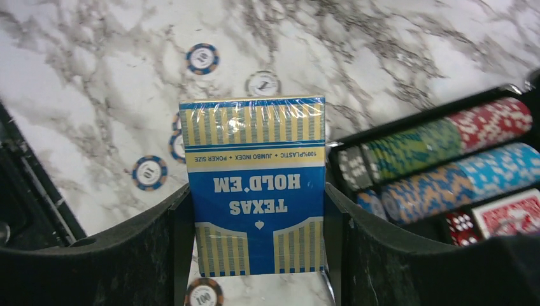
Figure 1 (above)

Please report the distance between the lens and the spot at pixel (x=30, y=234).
Roughly 30.2 cm

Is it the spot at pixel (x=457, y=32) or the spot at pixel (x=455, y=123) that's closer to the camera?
The spot at pixel (x=455, y=123)

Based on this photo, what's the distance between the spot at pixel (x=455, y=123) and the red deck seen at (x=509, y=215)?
Roughly 9.9 cm

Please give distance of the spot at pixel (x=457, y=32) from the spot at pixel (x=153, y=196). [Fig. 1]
Roughly 39.5 cm

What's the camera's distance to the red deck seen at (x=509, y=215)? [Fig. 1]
Roughly 25.3 cm

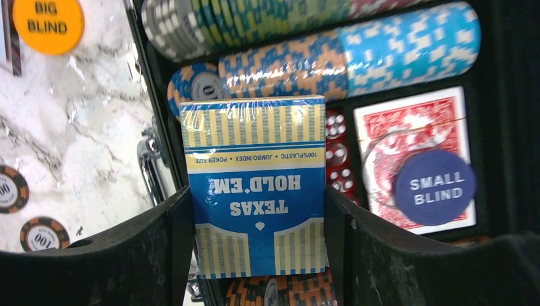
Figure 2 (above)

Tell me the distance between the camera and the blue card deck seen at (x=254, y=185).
Roughly 12.9 cm

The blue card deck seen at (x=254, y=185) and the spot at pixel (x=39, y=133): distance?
Roughly 19.2 cm

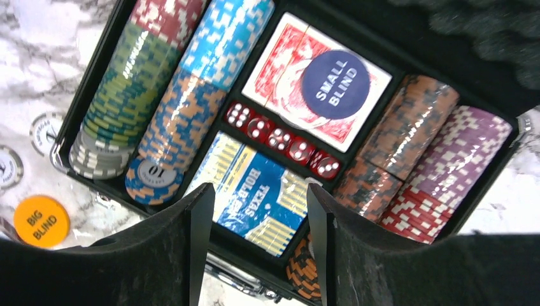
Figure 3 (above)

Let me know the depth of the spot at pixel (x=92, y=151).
Roughly 19.4 cm

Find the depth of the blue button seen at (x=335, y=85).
Roughly 19.3 cm

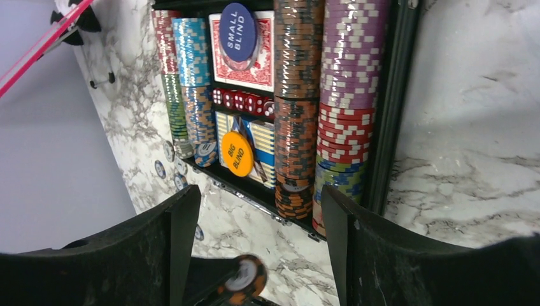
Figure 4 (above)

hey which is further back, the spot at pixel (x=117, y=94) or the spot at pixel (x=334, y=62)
The spot at pixel (x=117, y=94)

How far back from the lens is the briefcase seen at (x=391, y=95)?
Roughly 16.6 cm

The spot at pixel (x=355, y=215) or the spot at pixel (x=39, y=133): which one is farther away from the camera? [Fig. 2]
The spot at pixel (x=39, y=133)

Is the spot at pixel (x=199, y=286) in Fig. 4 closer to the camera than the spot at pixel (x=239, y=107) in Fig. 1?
No

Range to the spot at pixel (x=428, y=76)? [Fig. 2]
Roughly 15.2 cm

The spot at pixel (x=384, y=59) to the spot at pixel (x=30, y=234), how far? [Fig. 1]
Roughly 44.3 cm

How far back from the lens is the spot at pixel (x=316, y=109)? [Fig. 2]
Roughly 12.3 cm

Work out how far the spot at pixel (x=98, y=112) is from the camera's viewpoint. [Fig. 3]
Roughly 18.7 cm

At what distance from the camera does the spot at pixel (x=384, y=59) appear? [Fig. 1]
Roughly 31.7 cm

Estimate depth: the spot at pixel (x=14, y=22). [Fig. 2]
Roughly 19.4 cm

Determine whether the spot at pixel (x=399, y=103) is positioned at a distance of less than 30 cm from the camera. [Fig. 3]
Yes

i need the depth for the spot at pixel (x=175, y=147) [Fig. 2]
Roughly 16.2 cm

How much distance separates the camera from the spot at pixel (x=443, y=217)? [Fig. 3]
Roughly 19.4 cm

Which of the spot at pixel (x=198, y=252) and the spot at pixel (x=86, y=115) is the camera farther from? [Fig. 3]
The spot at pixel (x=86, y=115)

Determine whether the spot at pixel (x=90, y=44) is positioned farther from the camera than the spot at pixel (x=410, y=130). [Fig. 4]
Yes

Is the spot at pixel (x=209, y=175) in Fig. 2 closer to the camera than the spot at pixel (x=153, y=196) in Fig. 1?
Yes

